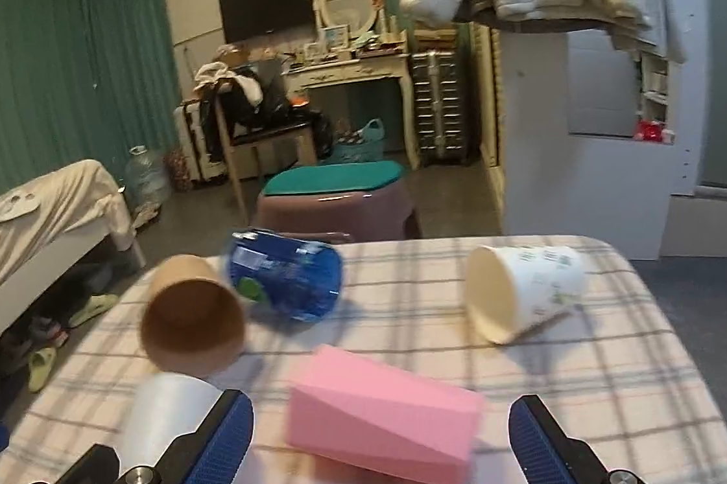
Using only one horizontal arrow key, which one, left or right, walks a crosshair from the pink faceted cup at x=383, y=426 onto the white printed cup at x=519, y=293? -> right
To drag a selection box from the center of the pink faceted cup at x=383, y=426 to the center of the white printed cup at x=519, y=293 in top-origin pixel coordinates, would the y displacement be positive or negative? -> negative
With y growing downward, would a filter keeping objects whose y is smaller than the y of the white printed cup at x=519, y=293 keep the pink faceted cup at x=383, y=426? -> no
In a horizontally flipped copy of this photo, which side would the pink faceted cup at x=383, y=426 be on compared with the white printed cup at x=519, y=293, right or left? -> right
